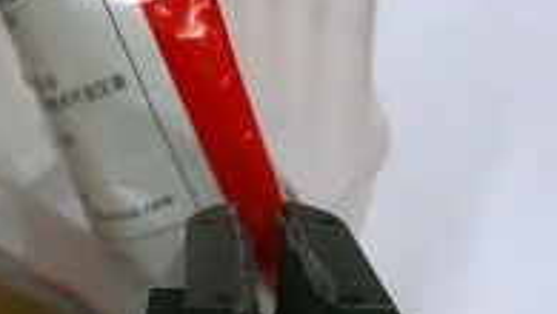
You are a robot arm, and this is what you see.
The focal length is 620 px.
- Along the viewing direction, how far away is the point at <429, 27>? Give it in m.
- 0.318 m
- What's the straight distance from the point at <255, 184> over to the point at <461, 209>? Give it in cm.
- 14.1 cm
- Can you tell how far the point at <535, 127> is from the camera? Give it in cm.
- 26.1 cm
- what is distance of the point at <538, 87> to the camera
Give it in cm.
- 28.0 cm
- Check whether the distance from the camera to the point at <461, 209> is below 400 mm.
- Yes
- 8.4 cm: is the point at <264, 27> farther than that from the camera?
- Yes
